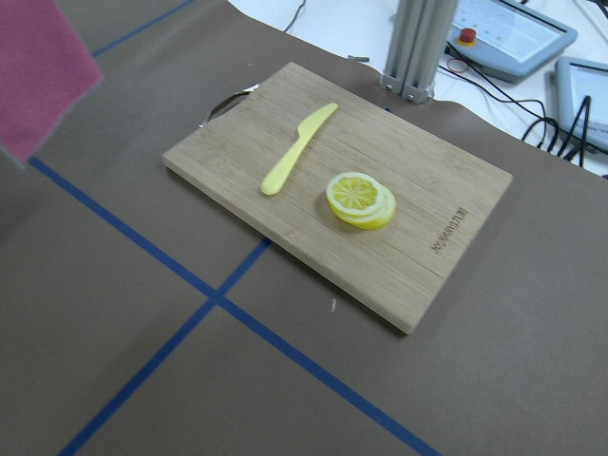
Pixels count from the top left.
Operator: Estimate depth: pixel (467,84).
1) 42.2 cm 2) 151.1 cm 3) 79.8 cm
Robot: 3
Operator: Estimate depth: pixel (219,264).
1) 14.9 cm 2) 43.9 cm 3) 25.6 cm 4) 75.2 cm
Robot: 2
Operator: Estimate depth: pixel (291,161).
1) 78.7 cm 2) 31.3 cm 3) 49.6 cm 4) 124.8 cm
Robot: 3
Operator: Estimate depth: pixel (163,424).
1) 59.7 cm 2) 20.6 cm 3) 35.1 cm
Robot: 3
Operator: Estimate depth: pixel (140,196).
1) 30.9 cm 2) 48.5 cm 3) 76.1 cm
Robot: 2
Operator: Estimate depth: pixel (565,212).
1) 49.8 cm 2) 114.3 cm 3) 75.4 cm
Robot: 1
